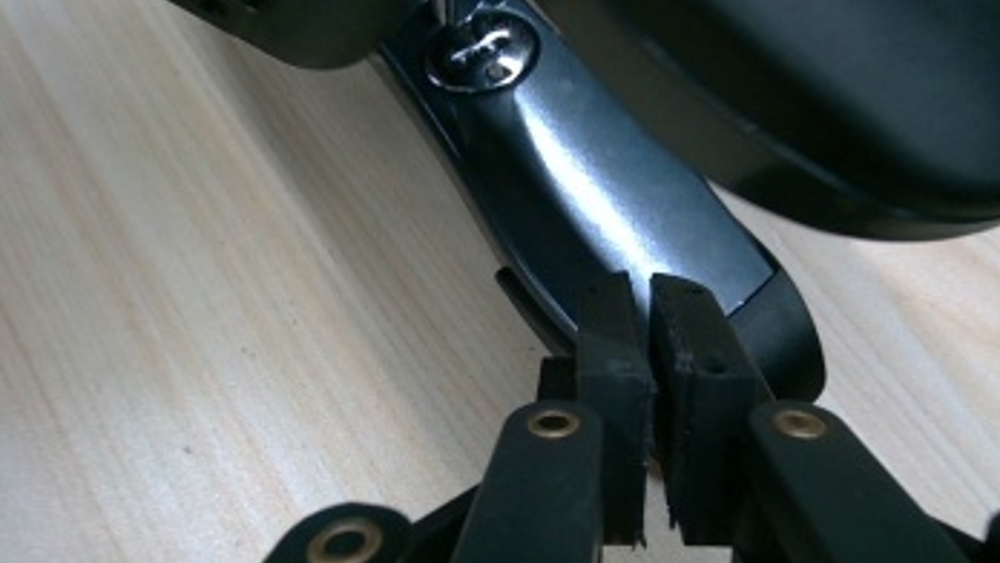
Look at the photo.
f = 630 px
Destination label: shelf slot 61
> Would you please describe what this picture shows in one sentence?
A black gripper with brass-coloured rivets is in front of a shiny, dark, elongated object on a pale wood-grain surface, with other dark rounded objects nearby.
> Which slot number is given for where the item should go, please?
Shelf slot 61
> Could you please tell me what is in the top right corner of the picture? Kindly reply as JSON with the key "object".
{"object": "smooth black object with a rounded edge"}
> Does a 4 cm opening suffice to grasp the object located at (472, 50) across its width? (yes/no)
yes
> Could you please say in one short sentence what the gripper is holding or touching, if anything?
The gripper's jaws are nearly closed with nothing visibly held between them, though it isn't clear whether they touch the shiny dark object behind them.
